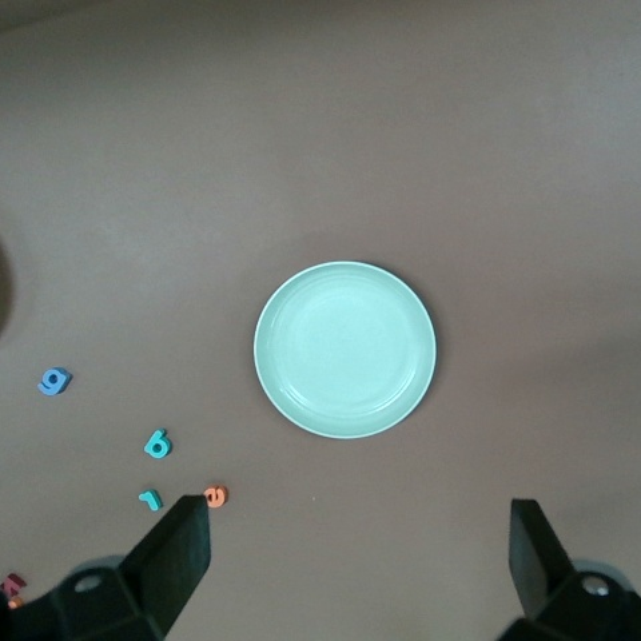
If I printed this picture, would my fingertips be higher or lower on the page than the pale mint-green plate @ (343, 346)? The fingertips are lower in the picture.
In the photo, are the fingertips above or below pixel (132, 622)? In the photo, the fingertips are above pixel (132, 622).
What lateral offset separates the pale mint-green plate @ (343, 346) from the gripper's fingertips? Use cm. Close to 4.7 centimeters to the left.
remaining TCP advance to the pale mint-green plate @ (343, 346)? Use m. 0.420 meters more.
